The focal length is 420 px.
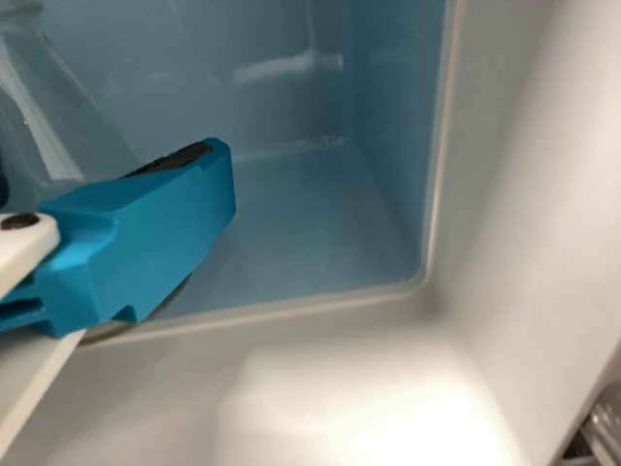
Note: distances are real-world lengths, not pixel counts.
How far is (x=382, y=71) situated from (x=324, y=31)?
0.07m

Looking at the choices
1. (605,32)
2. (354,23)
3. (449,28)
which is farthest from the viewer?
(354,23)

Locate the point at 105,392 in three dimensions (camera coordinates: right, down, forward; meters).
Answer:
(-0.072, 0.057, 0.152)

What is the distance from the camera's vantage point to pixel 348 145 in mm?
266

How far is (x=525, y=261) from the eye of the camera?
103mm

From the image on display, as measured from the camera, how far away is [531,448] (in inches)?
4.42

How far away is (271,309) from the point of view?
175 millimetres

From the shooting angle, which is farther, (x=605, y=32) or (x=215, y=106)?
(x=215, y=106)

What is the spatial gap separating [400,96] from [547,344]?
0.367 ft

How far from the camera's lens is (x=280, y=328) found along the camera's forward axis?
0.549ft

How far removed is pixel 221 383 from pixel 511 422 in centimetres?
9.3

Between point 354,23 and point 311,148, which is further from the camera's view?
point 311,148

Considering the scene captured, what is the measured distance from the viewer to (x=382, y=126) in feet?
0.66

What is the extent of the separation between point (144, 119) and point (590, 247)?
23.8 cm

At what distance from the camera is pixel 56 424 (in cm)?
14.4

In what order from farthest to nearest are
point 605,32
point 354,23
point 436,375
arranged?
point 354,23 > point 436,375 > point 605,32

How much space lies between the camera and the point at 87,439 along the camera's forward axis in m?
0.14

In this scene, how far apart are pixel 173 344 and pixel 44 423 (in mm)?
48

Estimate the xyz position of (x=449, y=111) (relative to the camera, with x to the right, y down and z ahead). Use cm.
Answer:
(4.4, -3.8, 13.2)

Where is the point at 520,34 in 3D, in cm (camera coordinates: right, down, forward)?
(4.6, -4.3, 9.2)

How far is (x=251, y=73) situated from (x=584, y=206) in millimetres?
205

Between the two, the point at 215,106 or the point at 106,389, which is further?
the point at 215,106

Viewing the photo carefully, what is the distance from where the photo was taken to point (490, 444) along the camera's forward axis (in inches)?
4.92
